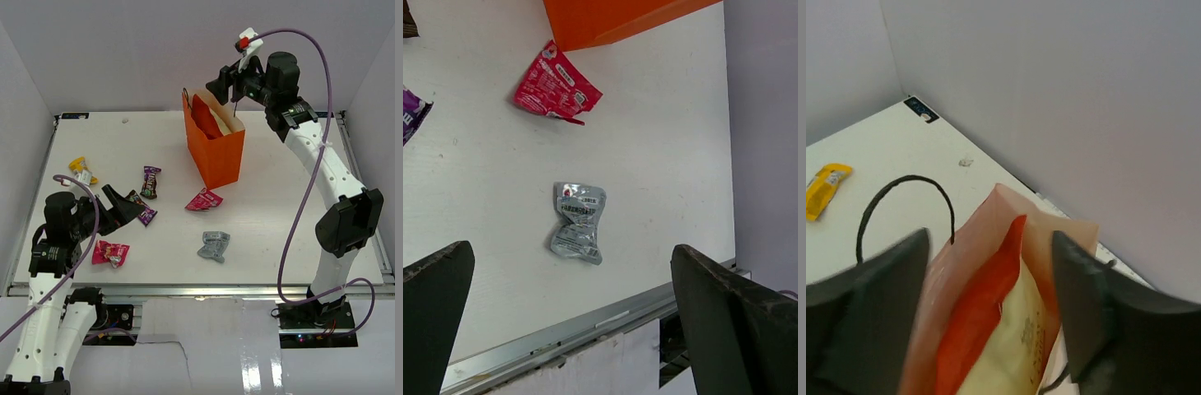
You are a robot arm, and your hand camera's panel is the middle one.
How big is the gap between the gripper tips and the silver packet at [578, 222]? Report lengths in cm.
From the end effector fingertips to the silver packet at [578, 222] it is 27.5 cm.
